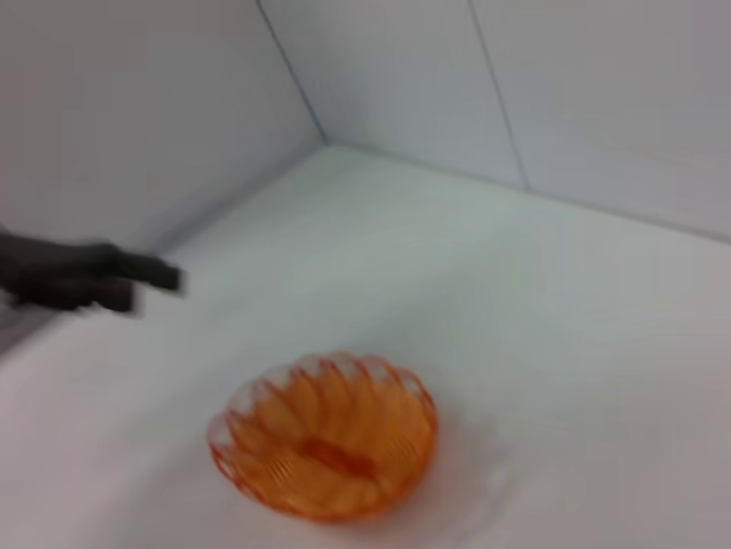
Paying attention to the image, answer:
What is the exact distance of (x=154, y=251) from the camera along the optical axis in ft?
2.92

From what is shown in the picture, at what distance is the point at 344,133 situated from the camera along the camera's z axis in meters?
0.90

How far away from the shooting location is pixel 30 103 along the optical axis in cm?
76.9

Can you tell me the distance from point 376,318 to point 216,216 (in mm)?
387

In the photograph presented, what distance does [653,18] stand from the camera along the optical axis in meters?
0.42

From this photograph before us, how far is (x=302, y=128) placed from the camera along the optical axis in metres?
0.94

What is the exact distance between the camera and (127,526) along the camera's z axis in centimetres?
51.1

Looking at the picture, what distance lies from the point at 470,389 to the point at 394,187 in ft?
1.09

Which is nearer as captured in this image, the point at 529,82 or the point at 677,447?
the point at 677,447

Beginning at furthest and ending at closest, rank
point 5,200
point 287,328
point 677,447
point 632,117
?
1. point 5,200
2. point 287,328
3. point 632,117
4. point 677,447

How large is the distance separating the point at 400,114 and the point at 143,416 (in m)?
0.40

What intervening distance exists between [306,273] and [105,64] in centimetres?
35.4

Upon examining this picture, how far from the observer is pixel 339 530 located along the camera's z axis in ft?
1.42

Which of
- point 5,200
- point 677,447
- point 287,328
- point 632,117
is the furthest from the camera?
point 5,200

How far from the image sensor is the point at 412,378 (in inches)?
19.70

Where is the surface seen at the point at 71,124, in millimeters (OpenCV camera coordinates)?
(-344, -173, 797)

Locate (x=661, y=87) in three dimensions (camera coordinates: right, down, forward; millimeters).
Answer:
(185, -121, 447)

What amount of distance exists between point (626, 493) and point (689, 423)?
0.186 ft

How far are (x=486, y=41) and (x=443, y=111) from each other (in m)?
0.12

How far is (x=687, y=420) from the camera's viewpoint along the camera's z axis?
396mm

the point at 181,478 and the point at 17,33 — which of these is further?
the point at 17,33

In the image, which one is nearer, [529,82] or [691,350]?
[691,350]

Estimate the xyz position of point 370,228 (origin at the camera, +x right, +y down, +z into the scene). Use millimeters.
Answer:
(-3, -49, 710)
